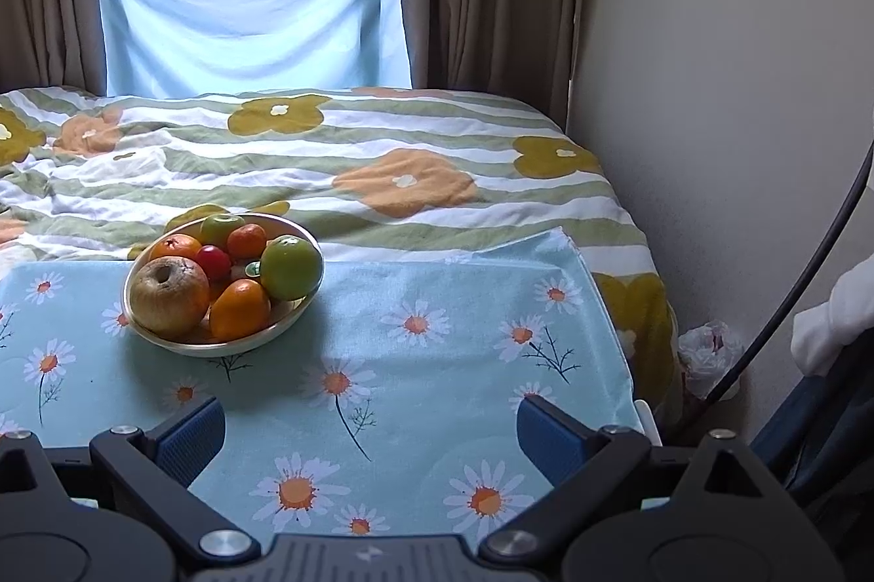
Question: Along the viewing direction, how far away is the small red fruit near (213, 259)? Roughly is fine. Reply in plain English.
Answer: Roughly 44 centimeters from the viewpoint.

Question: Any idea how wide the green apple near (289, 265) is? Roughly is fine. Reply in plain English.
Answer: Best guess: 5 centimeters.

Question: Depth reading at the green apple near (289, 265)? Roughly is fine. Reply in plain English.
Answer: Its depth is about 41 centimeters.

Question: If I drew a straight line from the small red fruit near (213, 259) to the green apple near (289, 265), how long would it be? Roughly is fine. Reply in plain English.
Answer: It's about 8 centimeters.

